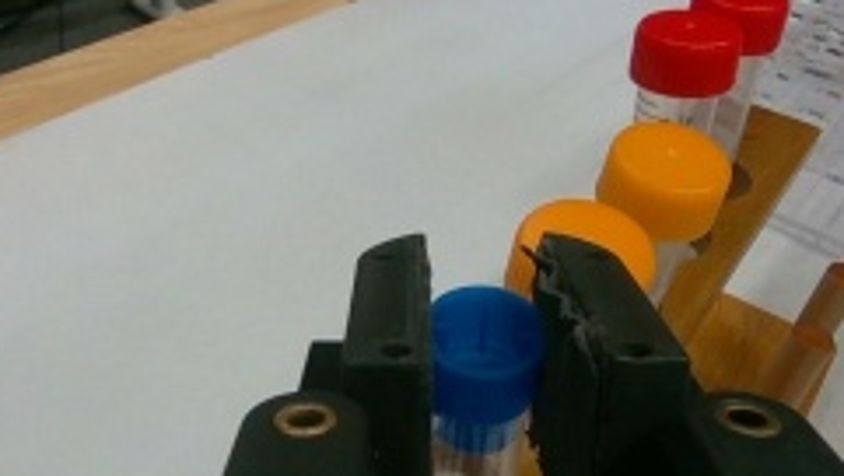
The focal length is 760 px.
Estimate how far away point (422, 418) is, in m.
0.075
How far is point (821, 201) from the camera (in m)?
0.309
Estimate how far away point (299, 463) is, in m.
0.065
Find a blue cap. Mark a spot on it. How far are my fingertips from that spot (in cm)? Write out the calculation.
Where the fingertips would meet: at (474, 328), depth: about 11.4 cm
Blue cap: at (485, 358), depth: about 8.9 cm
Ahead = object depth - fingertip depth = 8.9 - 11.4 = -2.5 cm
Right of the fingertips: about -0.1 cm
Down from the fingertips: about 0.2 cm
Straight-line distance = sqrt(ahead^2 + right^2 + down^2) = sqrt((-2.5)^2 + (-0.1)^2 + 0.2^2) = 2.5 cm
